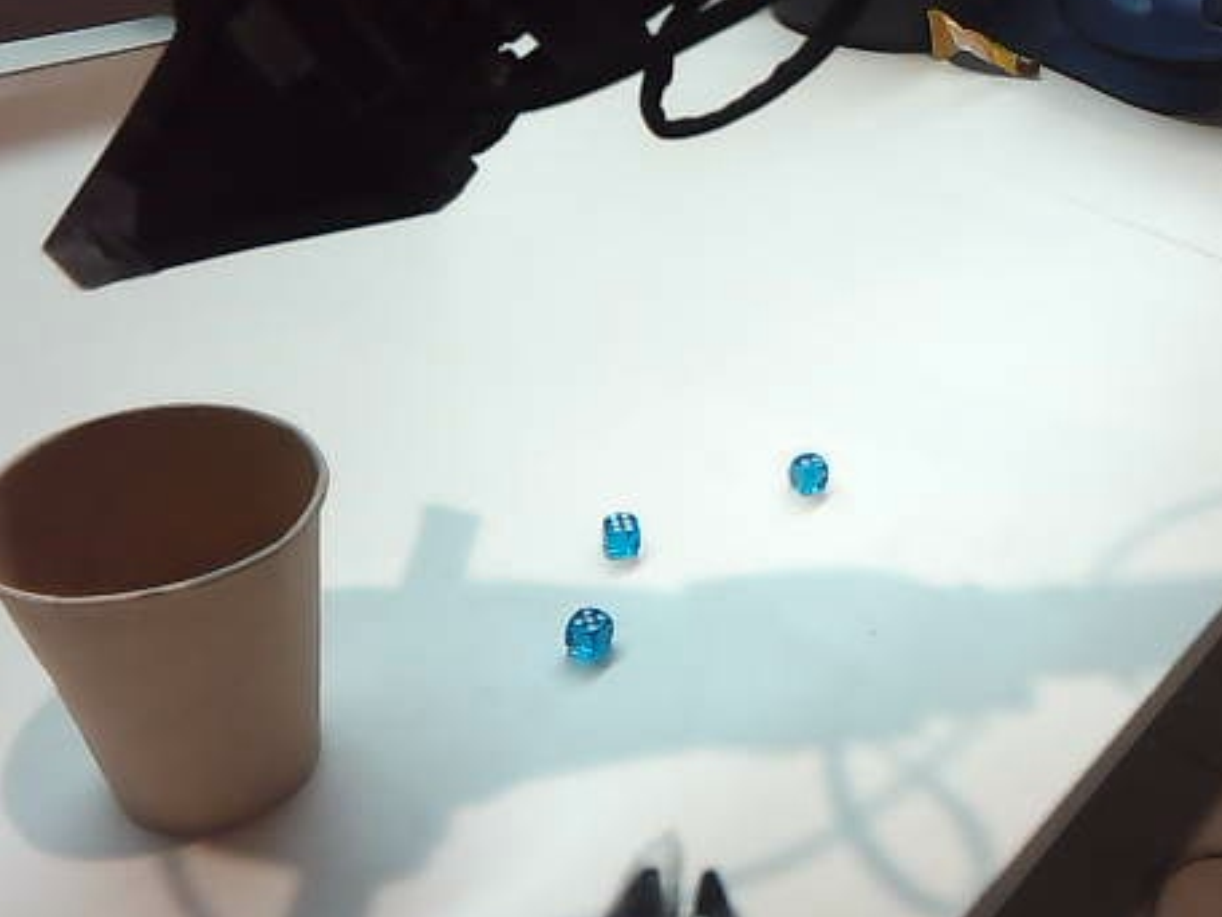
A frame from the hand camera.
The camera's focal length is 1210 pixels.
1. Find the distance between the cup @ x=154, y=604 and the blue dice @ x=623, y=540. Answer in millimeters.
The distance is about 177 mm.
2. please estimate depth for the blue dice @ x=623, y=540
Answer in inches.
Maybe 16.5 in.
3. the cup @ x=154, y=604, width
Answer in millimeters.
69 mm
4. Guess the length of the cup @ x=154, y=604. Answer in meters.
0.108 m end to end.
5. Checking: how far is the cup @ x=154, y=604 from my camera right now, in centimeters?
Depth: 25.8 cm.
